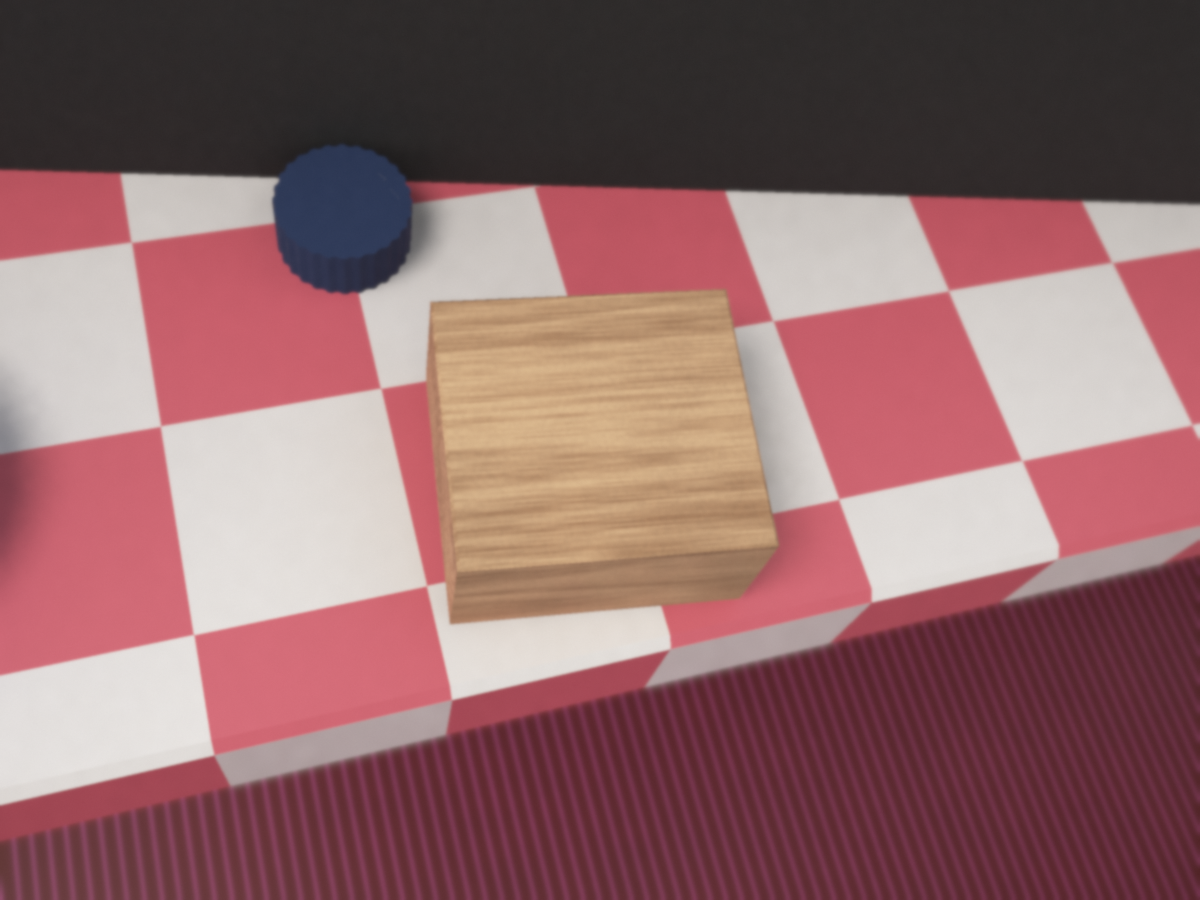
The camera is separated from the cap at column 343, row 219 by 24cm.
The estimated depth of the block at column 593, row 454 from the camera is 21cm.
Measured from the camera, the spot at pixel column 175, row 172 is 25cm away.
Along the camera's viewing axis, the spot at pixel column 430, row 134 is 25cm out.
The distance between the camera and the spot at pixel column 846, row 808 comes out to 107cm.
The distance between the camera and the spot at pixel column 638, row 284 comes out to 26cm.
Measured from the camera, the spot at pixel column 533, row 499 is 21cm away.
